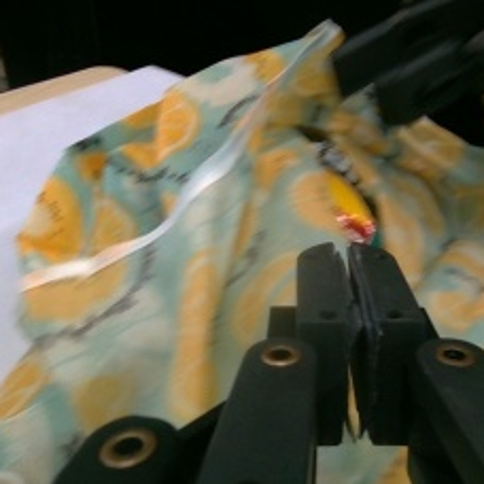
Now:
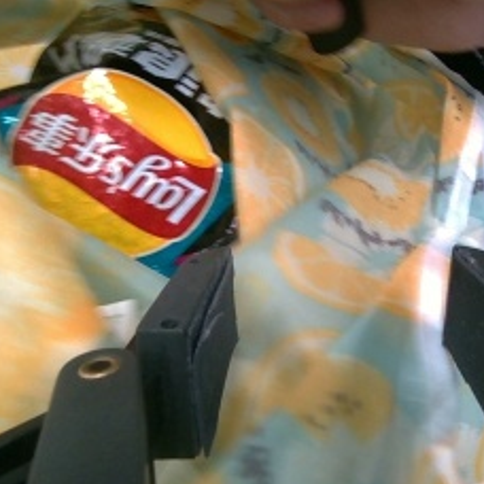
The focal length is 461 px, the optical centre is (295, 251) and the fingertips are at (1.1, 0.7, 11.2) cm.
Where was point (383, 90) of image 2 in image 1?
[466, 194]
